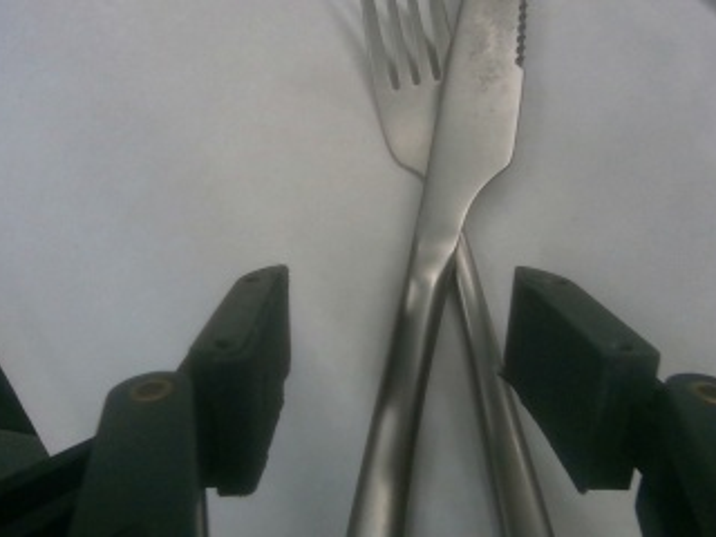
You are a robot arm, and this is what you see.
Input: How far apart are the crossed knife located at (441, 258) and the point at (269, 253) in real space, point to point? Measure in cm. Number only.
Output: 4.8
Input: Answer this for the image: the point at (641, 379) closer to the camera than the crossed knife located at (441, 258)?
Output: Yes.
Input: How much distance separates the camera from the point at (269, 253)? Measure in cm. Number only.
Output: 13.6
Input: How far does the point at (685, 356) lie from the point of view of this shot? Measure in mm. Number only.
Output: 120
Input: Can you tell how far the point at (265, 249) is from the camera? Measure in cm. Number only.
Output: 13.7
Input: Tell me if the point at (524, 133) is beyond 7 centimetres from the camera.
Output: Yes.
